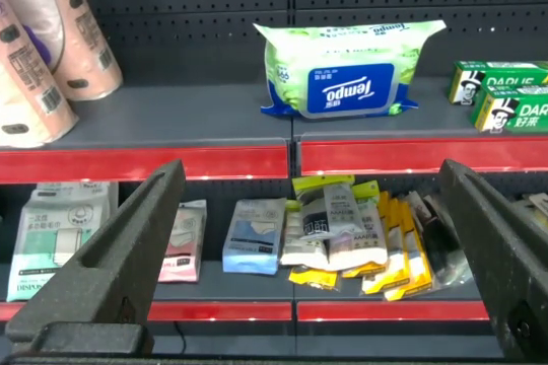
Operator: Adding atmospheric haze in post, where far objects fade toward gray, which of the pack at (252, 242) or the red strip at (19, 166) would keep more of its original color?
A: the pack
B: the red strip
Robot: B
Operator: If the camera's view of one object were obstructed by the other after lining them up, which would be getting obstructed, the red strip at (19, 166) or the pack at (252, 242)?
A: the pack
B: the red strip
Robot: A
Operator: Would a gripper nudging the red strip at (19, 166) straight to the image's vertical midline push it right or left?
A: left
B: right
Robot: B
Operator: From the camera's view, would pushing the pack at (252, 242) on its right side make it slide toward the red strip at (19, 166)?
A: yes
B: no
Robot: A
